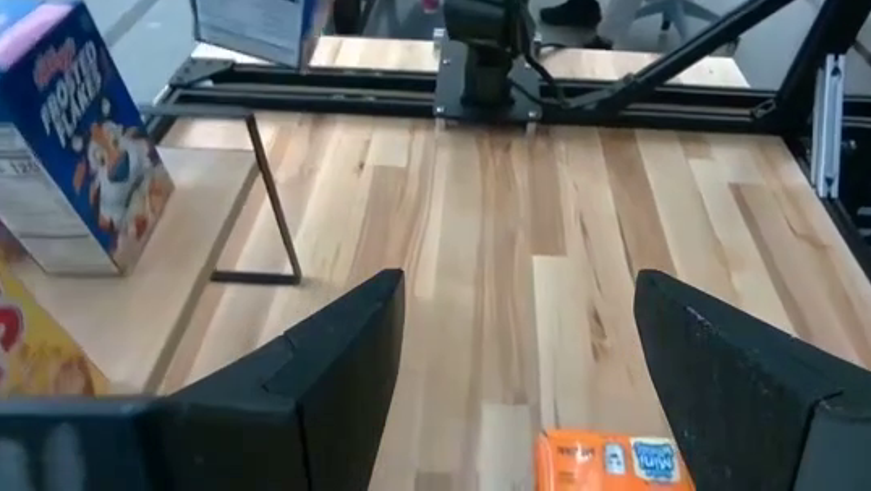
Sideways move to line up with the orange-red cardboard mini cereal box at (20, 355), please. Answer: 174 millimetres left
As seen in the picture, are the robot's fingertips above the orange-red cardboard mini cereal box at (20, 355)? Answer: Yes
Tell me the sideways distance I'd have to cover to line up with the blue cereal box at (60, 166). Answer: 197 millimetres left
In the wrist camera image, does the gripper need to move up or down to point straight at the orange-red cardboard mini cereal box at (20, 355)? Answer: Down
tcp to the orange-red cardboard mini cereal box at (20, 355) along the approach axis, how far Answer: 58 millimetres
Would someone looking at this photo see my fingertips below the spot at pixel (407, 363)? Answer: No
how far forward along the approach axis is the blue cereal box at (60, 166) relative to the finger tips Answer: 126 millimetres
